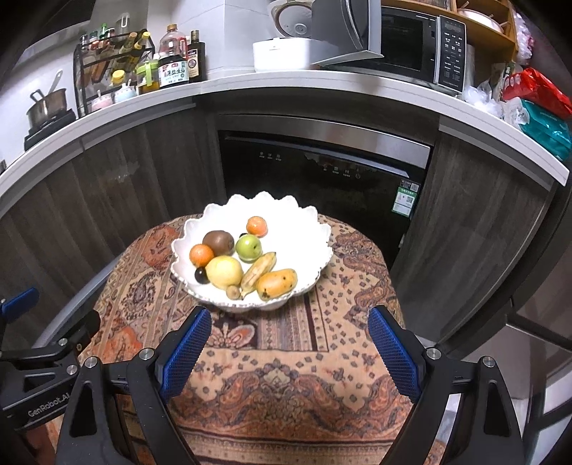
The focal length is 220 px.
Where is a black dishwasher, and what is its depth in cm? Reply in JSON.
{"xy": [370, 191], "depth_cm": 48.3}
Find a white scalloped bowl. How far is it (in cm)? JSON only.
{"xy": [299, 239], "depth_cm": 43.7}
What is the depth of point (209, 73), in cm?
63.1
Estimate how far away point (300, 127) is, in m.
0.471
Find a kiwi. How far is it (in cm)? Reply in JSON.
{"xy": [219, 241], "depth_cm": 39.3}
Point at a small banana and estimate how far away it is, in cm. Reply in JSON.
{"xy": [265, 264], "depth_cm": 37.9}
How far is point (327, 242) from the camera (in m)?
0.381
